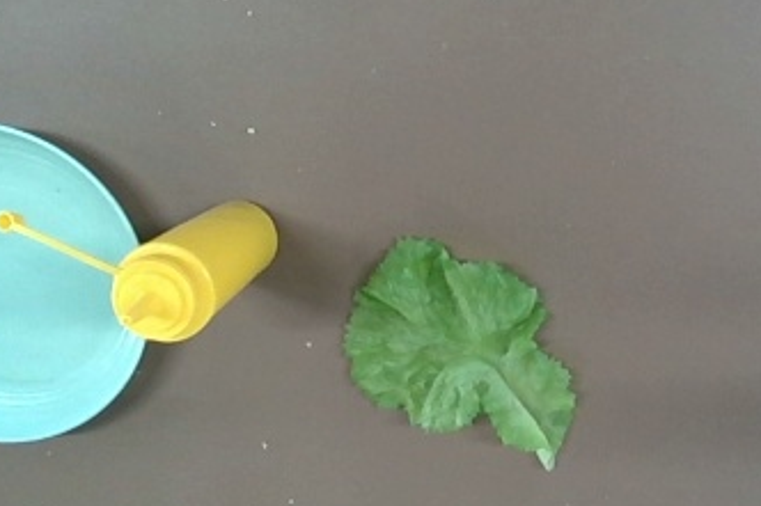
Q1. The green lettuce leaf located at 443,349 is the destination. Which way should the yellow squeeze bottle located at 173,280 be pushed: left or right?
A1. right

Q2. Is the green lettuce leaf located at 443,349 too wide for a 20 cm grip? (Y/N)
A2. N

